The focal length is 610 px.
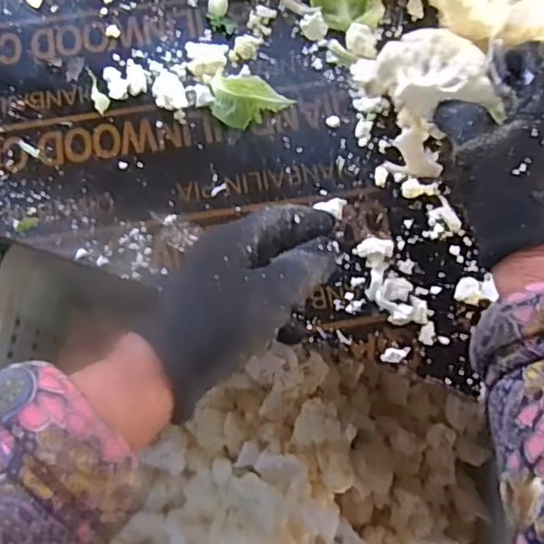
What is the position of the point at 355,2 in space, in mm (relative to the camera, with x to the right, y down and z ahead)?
(69, -225, 500)

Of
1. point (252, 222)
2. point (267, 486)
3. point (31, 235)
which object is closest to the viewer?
point (252, 222)

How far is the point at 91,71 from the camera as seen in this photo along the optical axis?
1.539 ft

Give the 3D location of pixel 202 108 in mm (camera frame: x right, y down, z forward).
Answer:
(-56, -130, 472)

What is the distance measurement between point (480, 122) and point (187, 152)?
21.0 centimetres

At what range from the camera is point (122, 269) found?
17.45 inches

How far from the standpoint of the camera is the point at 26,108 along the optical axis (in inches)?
18.18

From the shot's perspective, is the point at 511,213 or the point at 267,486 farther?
the point at 267,486

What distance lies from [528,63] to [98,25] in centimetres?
32.7

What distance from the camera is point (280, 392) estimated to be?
1.880 feet

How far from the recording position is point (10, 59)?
18.53 inches

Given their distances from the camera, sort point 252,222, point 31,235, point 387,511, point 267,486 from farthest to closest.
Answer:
point 387,511 > point 267,486 > point 31,235 > point 252,222

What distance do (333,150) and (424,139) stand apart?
6.9 cm

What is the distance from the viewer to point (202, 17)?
492mm

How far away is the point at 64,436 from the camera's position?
272 mm

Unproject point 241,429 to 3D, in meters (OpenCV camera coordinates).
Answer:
(-0.030, 0.142, 0.569)

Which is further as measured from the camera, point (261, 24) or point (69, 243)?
point (261, 24)

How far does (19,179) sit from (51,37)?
0.419ft

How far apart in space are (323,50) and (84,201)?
0.231 meters

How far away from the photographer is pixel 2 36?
47.3cm

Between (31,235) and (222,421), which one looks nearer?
(31,235)

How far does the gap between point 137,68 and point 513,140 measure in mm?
285

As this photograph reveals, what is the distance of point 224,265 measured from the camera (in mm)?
320
